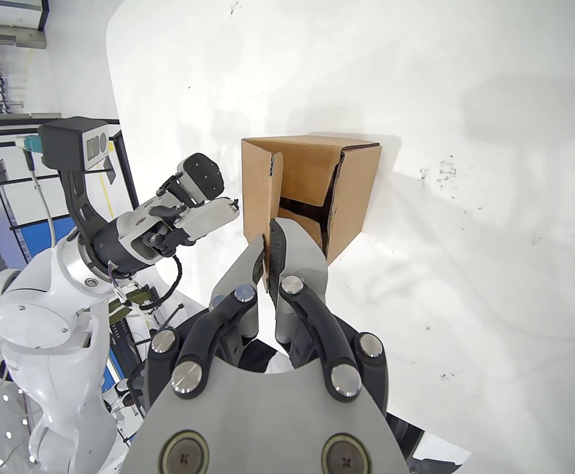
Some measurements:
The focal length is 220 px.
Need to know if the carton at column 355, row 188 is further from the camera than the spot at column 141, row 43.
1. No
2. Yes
1. No
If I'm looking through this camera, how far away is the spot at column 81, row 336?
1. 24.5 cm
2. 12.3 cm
1. 24.5 cm
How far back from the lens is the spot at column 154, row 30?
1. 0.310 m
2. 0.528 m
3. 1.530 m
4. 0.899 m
1. 0.310 m
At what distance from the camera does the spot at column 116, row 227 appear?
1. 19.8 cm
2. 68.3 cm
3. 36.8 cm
1. 19.8 cm
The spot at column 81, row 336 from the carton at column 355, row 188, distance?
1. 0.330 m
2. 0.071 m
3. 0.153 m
1. 0.330 m
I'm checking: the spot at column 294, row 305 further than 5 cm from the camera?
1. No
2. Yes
2. Yes
